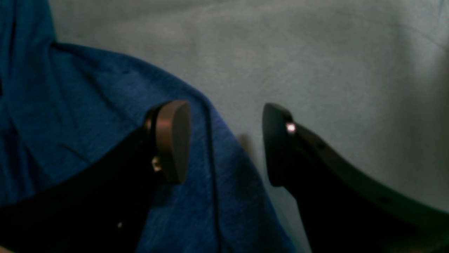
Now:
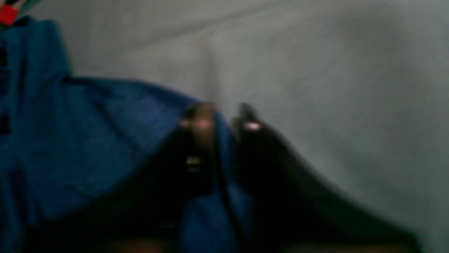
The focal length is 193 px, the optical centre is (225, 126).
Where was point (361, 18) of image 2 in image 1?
[312, 32]
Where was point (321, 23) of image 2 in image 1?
[282, 31]
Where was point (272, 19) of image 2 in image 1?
[244, 21]
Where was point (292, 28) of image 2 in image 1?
[259, 32]
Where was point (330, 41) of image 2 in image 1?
[286, 48]
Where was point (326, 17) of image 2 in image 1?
[286, 26]
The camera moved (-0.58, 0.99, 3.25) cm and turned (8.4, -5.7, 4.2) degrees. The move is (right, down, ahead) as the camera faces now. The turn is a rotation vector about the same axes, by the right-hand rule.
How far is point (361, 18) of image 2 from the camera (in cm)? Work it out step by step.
In image 1: (312, 32)
Lens distortion: small
Corrected for the turn = (312, 32) rotated by (-8.4, 5.7, -4.2) degrees = (324, 55)
Shift in x = 324 − 361 = -37 px
Pixels from centre = 324 − 225 = 99 px
Depth = (focal length × move right − pixels from centre × move ahead) ÷ shift = (193 × (-0.58) − 99 × 3.25) ÷ (-37) = (-111.94 − 321.75) ÷ (-37) = -433.69 ÷ (-37) = 11.7 cm
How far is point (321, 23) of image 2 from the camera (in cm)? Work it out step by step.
In image 1: (282, 31)
Lens distortion: small
Corrected for the turn = (282, 31) rotated by (-8.4, 5.7, -4.2) degrees = (293, 57)
Shift in y = 57 − 23 = 34 px
Pixels from centre = 57 − 126 = -69 px
Depth = (focal length × move down − pixels from centre × move ahead) ÷ shift = (193 × 0.99 − (-69) × 3.25) ÷ 34 = (191.07 − (-224.25)) ÷ 34 = 415.32 ÷ 34 = 12.2 cm
